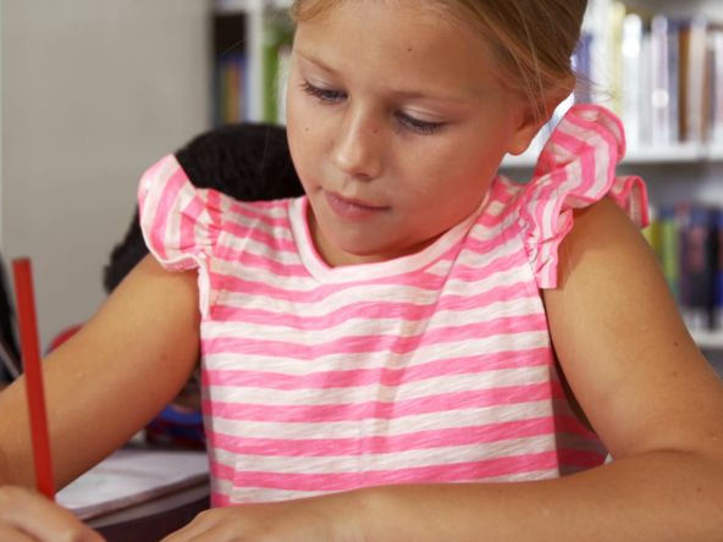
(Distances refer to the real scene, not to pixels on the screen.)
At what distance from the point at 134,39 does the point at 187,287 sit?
1.91 meters

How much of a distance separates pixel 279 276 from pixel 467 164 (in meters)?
0.18

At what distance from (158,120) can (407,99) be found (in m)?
2.07

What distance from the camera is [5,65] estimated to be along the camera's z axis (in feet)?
7.97

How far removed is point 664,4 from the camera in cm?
268

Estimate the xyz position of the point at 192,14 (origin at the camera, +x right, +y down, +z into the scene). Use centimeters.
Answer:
(-38, -57, 280)

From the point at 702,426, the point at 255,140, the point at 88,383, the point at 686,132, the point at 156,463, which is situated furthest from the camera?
the point at 686,132

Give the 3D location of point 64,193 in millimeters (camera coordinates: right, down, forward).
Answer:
(-600, -156, 2539)

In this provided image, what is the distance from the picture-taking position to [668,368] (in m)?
0.72

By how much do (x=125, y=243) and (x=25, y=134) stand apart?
1.26 metres

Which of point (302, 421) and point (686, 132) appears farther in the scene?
point (686, 132)

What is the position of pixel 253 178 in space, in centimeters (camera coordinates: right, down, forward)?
(-10, -9, 119)

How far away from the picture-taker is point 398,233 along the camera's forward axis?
2.70 ft

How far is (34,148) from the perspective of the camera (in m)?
2.49

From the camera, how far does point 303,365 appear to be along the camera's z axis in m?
0.85

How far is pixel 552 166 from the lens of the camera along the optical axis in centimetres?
86

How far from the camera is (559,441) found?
0.86 metres

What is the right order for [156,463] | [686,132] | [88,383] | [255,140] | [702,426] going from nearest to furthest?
[702,426] < [88,383] < [156,463] < [255,140] < [686,132]

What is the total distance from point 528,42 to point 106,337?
33cm

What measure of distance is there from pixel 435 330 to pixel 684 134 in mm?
1782

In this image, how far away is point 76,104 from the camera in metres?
2.54

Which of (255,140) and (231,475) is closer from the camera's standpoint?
(231,475)
